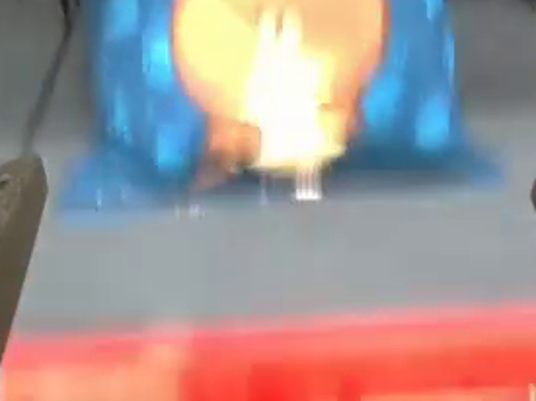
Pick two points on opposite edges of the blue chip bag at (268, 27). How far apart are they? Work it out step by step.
True span ≈ 15.4 cm
Endpoints: (90, 27), (449, 27)
Span in pixels = 449 − 90 = 359 px
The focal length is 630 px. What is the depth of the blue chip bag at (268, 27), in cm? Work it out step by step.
Depth = focal length × true span ÷ span in pixels = 630 × 15.4 ÷ 359 = 27.0 cm
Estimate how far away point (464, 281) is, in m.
0.262
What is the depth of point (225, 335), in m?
0.245
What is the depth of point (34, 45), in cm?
42.5
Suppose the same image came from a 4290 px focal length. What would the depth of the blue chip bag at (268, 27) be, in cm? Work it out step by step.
Depth = focal length × true span ÷ span in pixels = 4290 × 15.4 ÷ 359 = 184.0 cm
